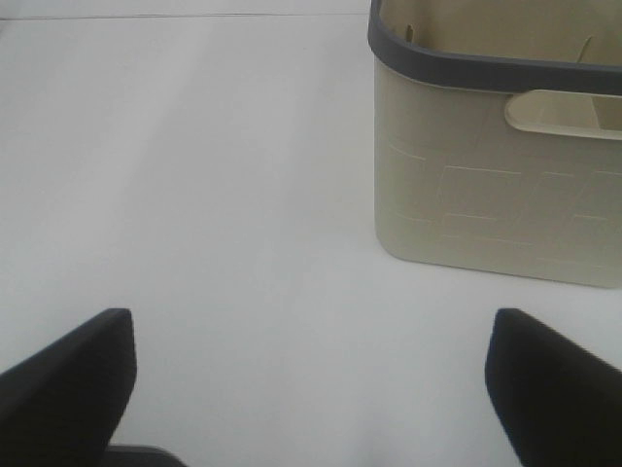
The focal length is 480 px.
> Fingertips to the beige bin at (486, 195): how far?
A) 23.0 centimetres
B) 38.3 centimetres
A
